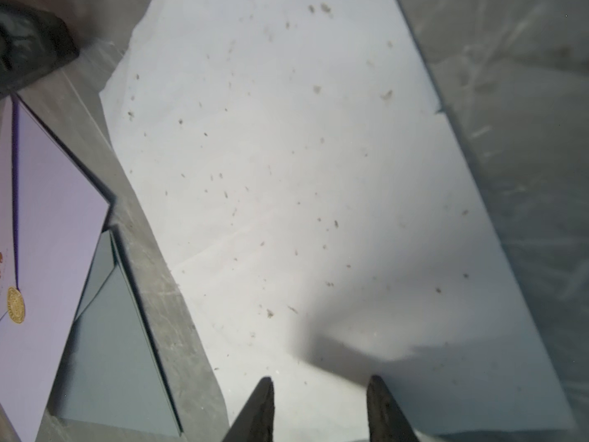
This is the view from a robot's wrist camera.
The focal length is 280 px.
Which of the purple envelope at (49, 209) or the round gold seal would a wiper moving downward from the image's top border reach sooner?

The purple envelope.

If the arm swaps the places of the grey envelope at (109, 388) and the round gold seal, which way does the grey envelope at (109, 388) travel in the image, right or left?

Left.

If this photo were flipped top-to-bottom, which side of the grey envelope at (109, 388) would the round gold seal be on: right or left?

Left.

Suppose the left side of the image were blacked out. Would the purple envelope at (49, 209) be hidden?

Yes.

